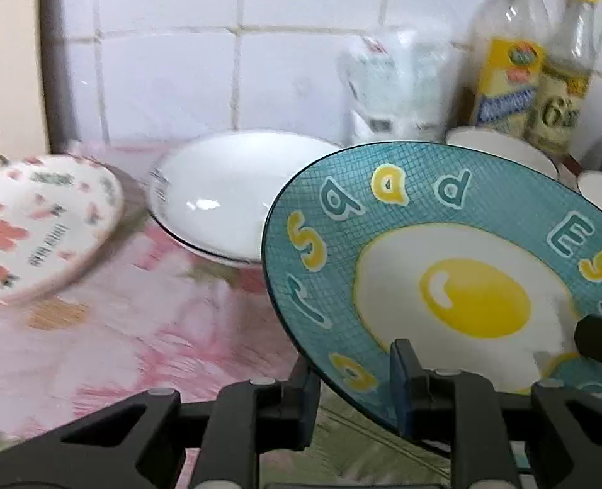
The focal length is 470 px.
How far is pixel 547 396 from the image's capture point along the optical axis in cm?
8.5

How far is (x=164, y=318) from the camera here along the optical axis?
0.31 metres

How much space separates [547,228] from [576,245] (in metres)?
0.02

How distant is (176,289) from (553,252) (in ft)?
0.83

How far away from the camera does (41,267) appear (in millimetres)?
336

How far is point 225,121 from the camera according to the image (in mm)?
510

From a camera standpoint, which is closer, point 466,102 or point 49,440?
point 49,440

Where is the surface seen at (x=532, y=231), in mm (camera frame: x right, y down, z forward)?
(127, -8, 238)

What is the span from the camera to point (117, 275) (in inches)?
13.48

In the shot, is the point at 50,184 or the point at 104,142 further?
the point at 104,142

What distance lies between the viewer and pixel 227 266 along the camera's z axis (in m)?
0.36

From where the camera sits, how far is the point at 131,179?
1.455 feet

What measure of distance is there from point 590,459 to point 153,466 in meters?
0.07

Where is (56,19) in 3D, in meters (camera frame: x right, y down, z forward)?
(-0.260, -0.231, 0.401)

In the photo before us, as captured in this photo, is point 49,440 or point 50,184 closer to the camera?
point 49,440

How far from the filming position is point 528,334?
0.640 ft

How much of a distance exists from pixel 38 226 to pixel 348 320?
1.040ft
